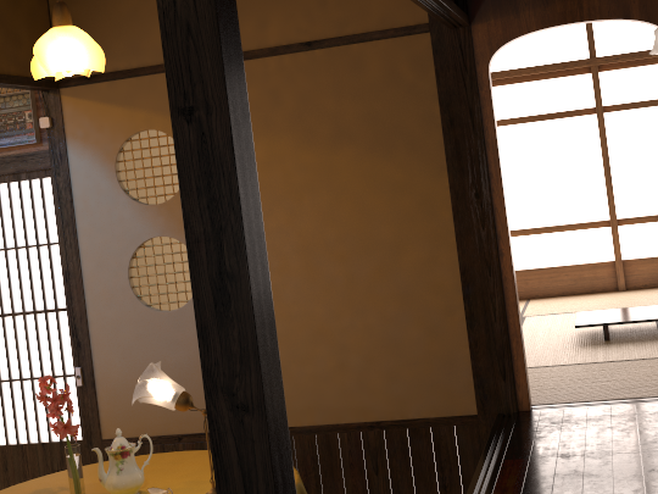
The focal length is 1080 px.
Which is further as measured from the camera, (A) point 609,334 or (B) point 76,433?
(A) point 609,334

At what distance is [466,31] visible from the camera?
217 inches

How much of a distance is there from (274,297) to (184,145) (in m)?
4.12

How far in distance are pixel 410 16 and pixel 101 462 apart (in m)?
2.83

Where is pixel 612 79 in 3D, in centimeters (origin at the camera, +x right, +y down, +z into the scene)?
(357, -210, 1347)

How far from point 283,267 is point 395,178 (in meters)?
0.79

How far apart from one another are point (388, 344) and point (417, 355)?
16cm

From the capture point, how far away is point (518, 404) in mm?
5630

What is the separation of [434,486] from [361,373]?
0.69 meters

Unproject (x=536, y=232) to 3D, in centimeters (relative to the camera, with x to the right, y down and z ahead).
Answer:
(186, -13, 969)

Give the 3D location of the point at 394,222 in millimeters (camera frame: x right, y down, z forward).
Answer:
(344, -130, 5699)

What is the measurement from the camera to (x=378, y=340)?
578 centimetres

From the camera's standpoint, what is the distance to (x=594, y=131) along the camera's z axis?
13.5 meters

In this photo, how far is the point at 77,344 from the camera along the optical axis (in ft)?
20.4

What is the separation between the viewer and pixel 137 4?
594 cm

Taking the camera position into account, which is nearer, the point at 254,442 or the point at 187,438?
the point at 254,442

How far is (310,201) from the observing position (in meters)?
5.80

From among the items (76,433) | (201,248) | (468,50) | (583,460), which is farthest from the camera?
(468,50)

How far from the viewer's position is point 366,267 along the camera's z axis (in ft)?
18.9

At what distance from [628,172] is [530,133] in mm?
1301

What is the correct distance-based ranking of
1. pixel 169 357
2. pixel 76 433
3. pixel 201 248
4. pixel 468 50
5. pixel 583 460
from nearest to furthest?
pixel 201 248 < pixel 76 433 < pixel 583 460 < pixel 468 50 < pixel 169 357

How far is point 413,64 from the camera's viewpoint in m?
5.59

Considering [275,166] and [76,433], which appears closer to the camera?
[76,433]
